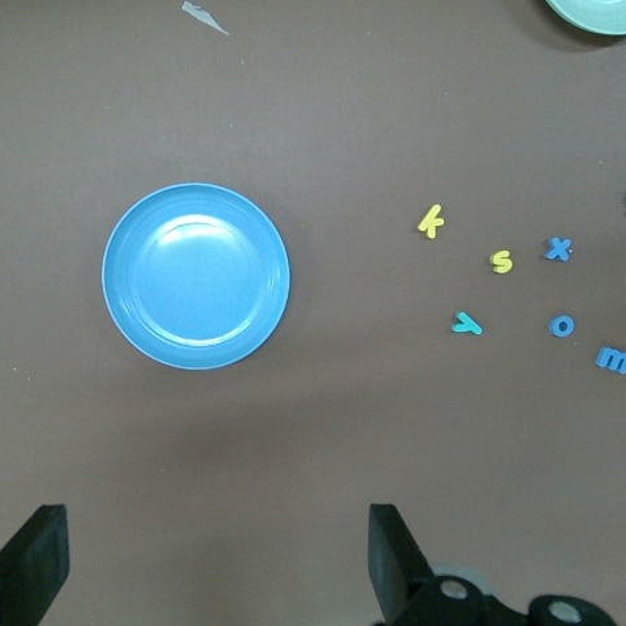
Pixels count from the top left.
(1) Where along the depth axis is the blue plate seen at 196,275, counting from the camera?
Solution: 56.0 cm
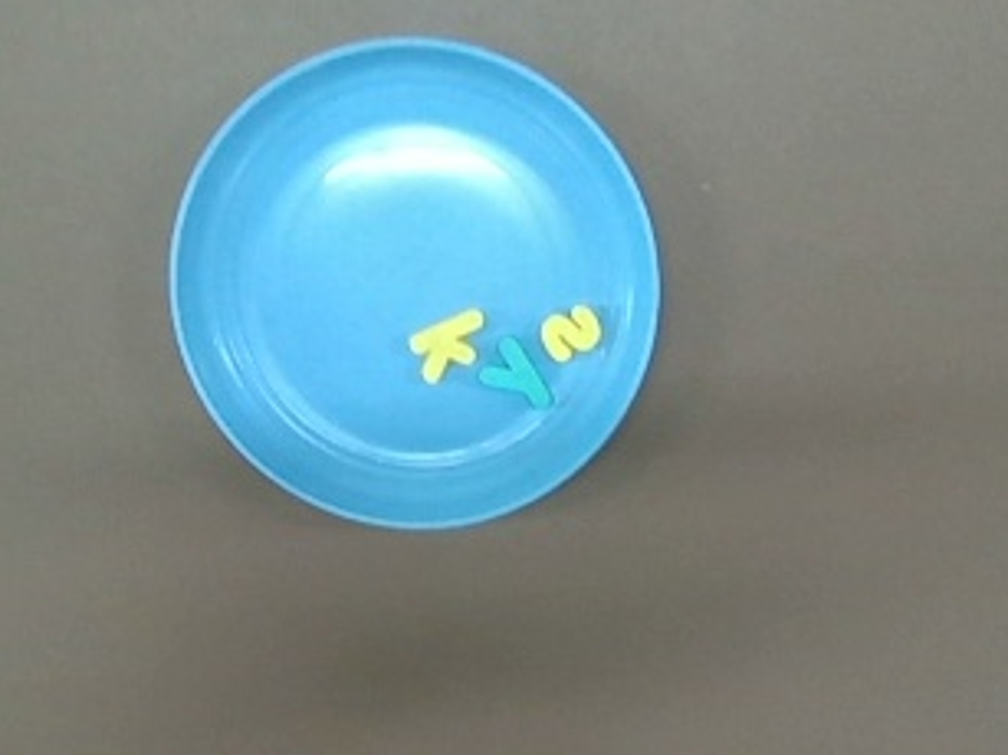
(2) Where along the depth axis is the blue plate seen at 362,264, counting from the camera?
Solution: 53.1 cm
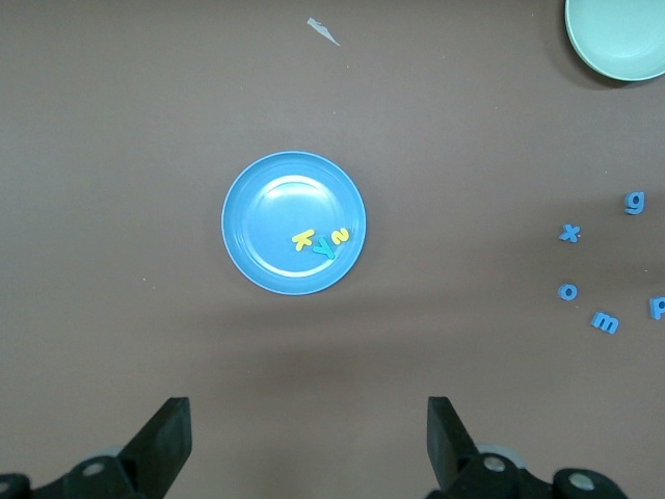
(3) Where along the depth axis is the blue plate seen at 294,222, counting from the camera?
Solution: 57.2 cm
